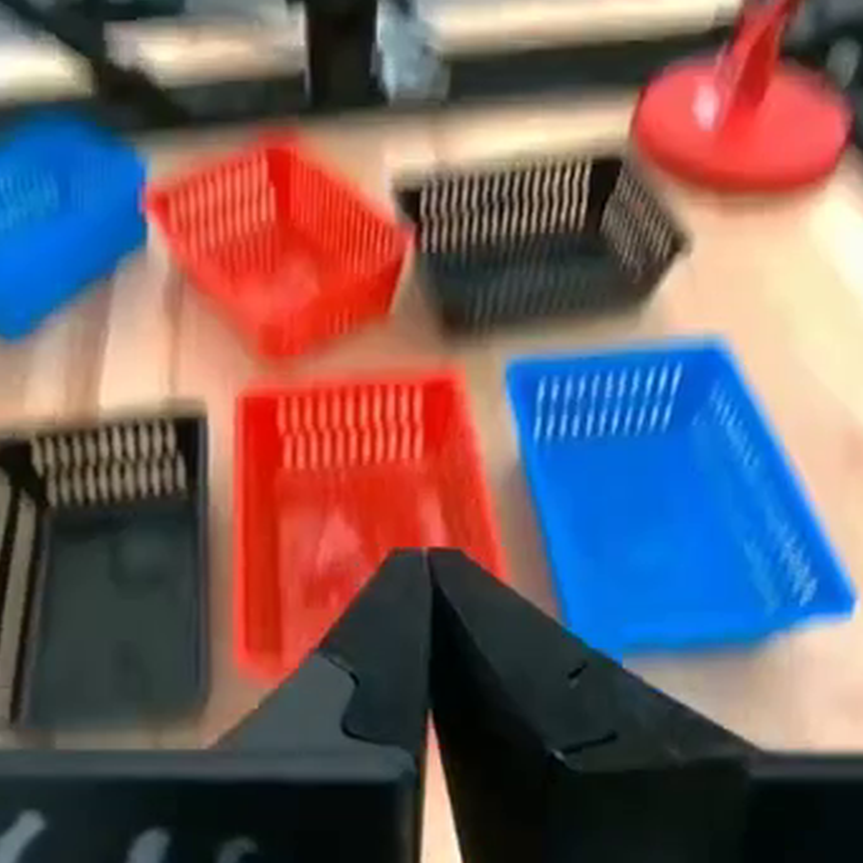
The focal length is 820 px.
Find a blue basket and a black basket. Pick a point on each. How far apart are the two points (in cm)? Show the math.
Blue basket: pixel (697, 565), depth ≈ 39.1 cm
Black basket: pixel (77, 649), depth ≈ 38.0 cm
Difference in the image plane ≈ 29.5 cm
Depth difference = 39.1 − 38.0 = 1.1 cm
Straight-line distance = √(difference in the image plane² + depth difference²) = √(29.5² + 1.1²) = 29.5 cm
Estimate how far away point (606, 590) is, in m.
0.385
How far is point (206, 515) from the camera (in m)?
0.365
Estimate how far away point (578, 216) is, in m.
0.541
